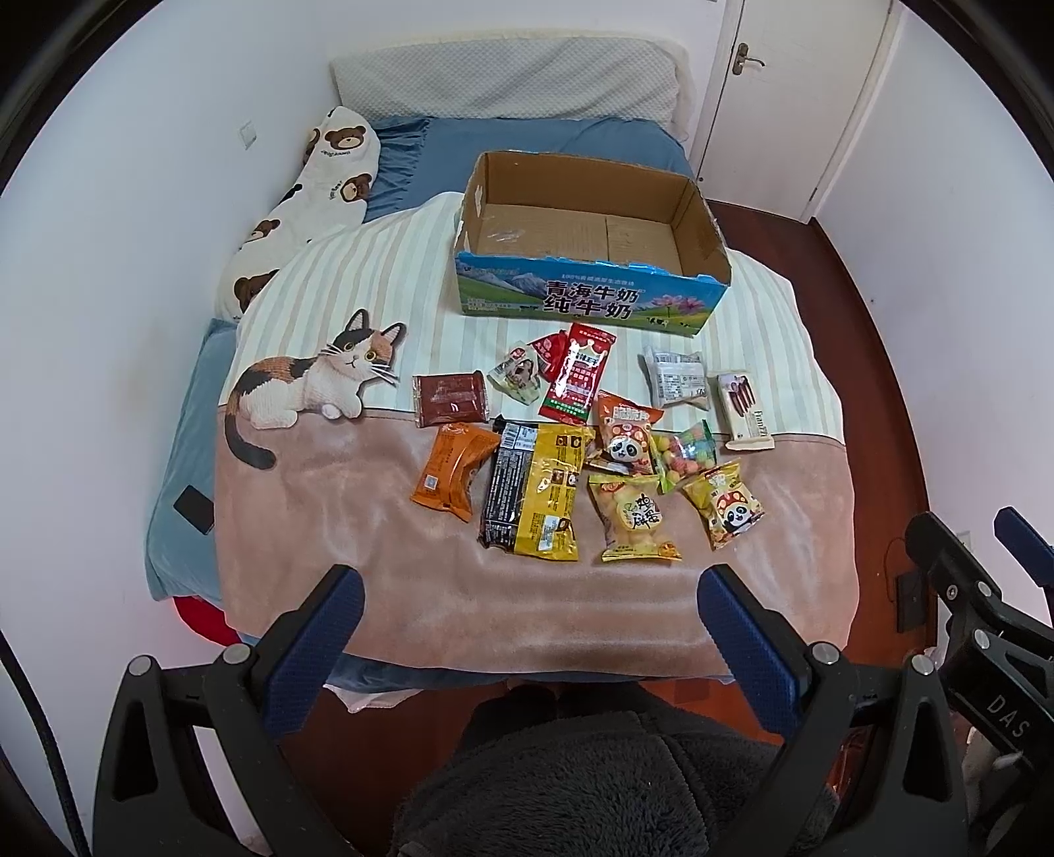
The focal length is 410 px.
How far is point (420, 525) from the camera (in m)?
0.440
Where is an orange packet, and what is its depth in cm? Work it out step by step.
Pixel: (462, 447)
Opposite edges: (439, 509), (472, 424)
Span in the image = sqrt((472 - 439)^2 + (509 - 424)^2) = 91 px
Physical span ≈ 10.4 cm
Depth = focal length * physical span / span in the image = 410 * 10.4 / 91 = 46.9 cm
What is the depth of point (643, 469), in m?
0.457
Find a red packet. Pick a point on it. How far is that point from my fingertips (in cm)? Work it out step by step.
Where the fingertips would meet: at (525, 550), depth ≈ 13.1 cm
Red packet: at (568, 400), depth ≈ 48.9 cm
Ahead = object depth - fingertip depth = 48.9 - 13.1 = 35.8 cm
Right of the fingertips ≈ 5.1 cm
Down from the fingertips ≈ -8.7 cm
Straight-line distance = sqrt(ahead^2 + right^2 + down^2) = sqrt(35.8^2 + 5.1^2 + (-8.7)^2) = 37.2 cm
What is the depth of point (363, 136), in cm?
112.9
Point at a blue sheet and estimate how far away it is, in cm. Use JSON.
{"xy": [426, 155], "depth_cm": 121.3}
